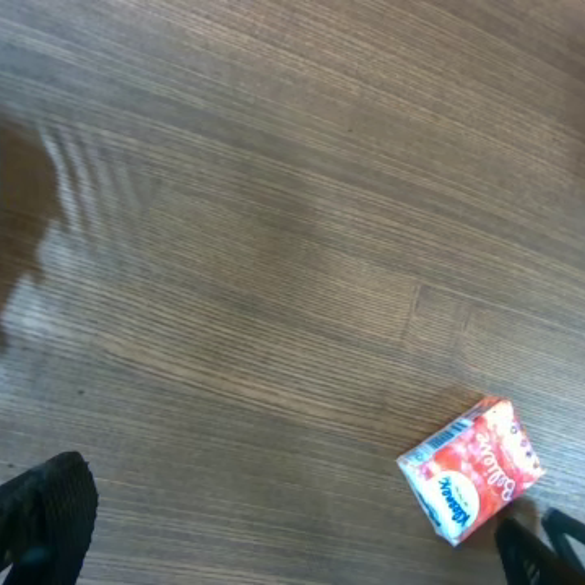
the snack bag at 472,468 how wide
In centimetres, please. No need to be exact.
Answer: 8 cm
